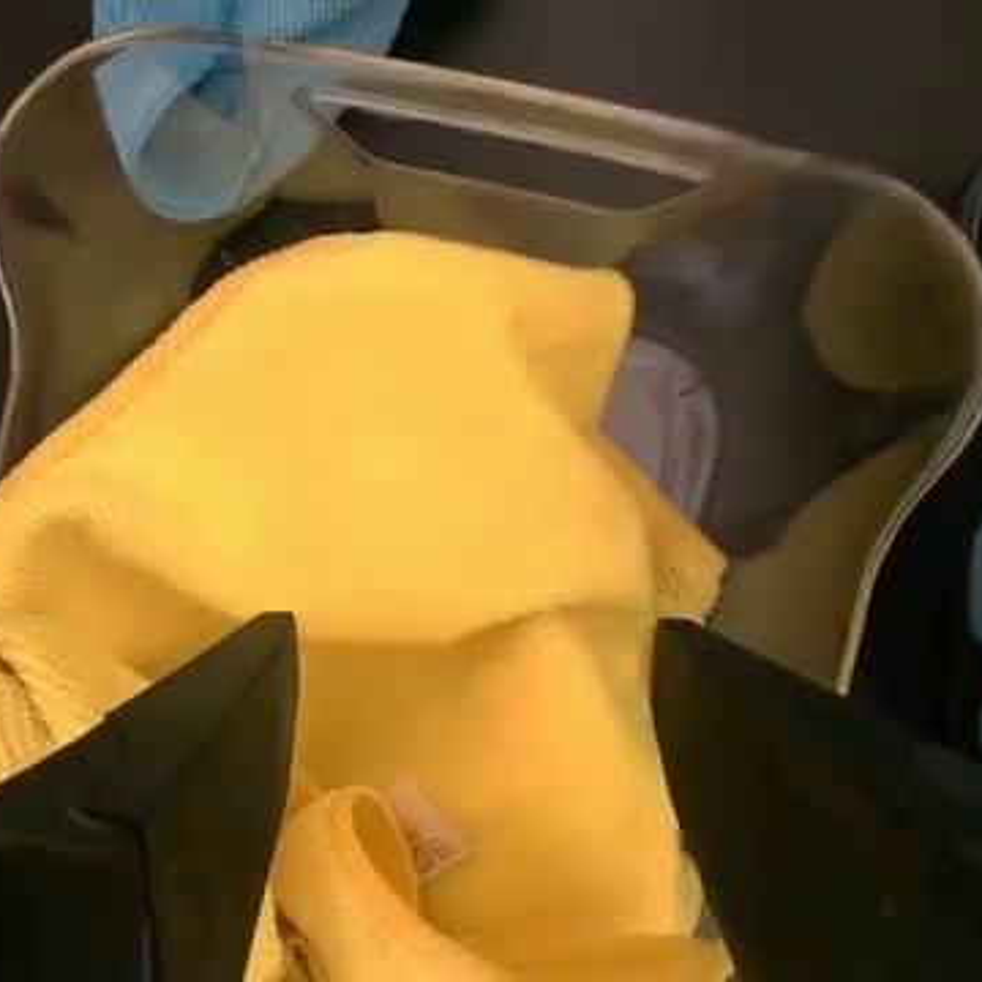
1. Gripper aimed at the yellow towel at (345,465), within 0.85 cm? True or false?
false
